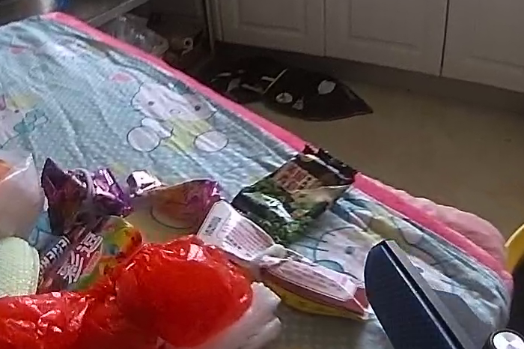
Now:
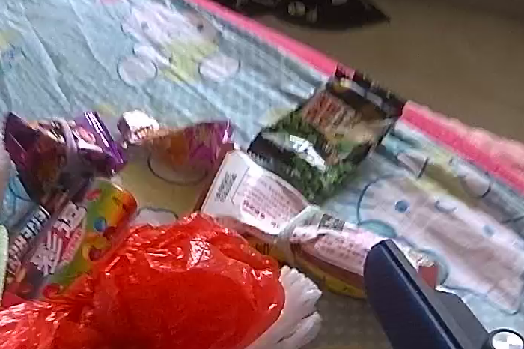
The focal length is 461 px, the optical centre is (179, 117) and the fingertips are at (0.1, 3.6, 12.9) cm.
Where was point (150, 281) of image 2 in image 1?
[161, 272]
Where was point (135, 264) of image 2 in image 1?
[150, 260]
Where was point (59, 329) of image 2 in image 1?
[89, 307]
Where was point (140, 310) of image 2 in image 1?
[151, 294]
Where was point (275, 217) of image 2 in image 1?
[248, 250]
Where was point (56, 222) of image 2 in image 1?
[78, 246]
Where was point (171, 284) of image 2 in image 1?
[175, 277]
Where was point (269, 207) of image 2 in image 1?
[245, 242]
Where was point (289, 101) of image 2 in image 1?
[265, 169]
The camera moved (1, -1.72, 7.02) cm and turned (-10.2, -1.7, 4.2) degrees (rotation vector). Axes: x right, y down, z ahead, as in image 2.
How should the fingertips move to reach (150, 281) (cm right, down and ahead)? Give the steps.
In image 1: (161, 272)
Lens distortion: small
Corrected for the turn = (161, 272) rotated by (10.2, 1.7, -4.2) degrees = (183, 185)
Parallax in y = 185 − 281 = -96 px
Pixels from centre = 185 − 117 = 68 px
Depth = (focal length × move down − pixels from centre × move ahead) ÷ parallax = (461 × (-1.72) − 68 × 7.02) ÷ (-96) = (-792.92 − 477.36) ÷ (-96) = -1270.28 ÷ (-96) = 13.2 cm
Right of the camera ≈ -0.9 cm
Down from the camera ≈ 4.9 cm
Offset = (right, down, depth) − fingertips = (-0.9, 4.9, 13.2) − (0.1, 3.6, 12.9) = (-1.0, 1.3, 0.3) cm
Would the fingertips close on that exact spot? maybe
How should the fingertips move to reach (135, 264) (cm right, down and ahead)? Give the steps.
In image 1: (150, 260)
Lens distortion: small
Corrected for the turn = (150, 260) rotated by (10.2, 1.7, -4.2) degrees = (172, 175)
Parallax in y = 175 − 264 = -89 px
Pixels from centre = 175 − 117 = 58 px
Depth = (focal length × move down − pixels from centre × move ahead) ÷ parallax = (461 × (-1.72) − 58 × 7.02) ÷ (-89) = (-792.92 − 407.16) ÷ (-89) = -1200.08 ÷ (-89) = 13.5 cm
Right of the camera ≈ -1.3 cm
Down from the camera ≈ 4.5 cm
Offset = (right, down, depth) − fingertips = (-1.3, 4.5, 13.5) − (0.1, 3.6, 12.9) = (-1.4, 0.9, 0.6) cm
Would the fingertips close on that exact spot? yes
